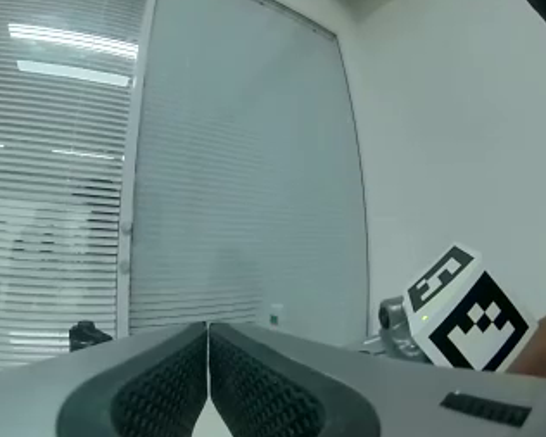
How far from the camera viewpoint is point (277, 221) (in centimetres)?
97.7

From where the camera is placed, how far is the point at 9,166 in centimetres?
45.1

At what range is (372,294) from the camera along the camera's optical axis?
138.0cm

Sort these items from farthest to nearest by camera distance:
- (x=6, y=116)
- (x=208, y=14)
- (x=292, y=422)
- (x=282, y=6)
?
(x=282, y=6)
(x=208, y=14)
(x=6, y=116)
(x=292, y=422)

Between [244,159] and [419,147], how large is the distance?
95.1 cm

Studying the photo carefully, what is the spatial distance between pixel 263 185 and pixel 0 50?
3.298 ft

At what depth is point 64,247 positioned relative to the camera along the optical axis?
0.53 metres

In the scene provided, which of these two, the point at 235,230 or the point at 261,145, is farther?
the point at 261,145

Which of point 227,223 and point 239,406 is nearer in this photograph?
point 239,406

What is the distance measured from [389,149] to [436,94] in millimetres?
381

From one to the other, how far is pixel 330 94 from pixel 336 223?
0.67m

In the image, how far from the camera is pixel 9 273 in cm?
43.7

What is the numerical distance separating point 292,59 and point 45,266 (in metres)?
1.31

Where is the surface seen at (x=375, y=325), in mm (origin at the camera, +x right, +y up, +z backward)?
(540, -544, -1311)

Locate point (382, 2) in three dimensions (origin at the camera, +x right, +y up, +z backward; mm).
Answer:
(815, 1405, -1438)

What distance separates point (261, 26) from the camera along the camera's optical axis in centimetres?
107.1

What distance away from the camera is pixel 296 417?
0.223 ft

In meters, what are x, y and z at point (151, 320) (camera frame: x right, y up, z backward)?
(-0.335, -0.300, -0.664)

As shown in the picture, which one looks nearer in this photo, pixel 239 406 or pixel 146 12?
pixel 239 406

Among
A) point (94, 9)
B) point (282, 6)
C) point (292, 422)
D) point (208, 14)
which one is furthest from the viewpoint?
point (282, 6)

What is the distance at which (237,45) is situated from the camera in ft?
3.16

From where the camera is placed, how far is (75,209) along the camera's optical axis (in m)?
0.56

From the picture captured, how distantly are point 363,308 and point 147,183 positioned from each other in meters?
1.14
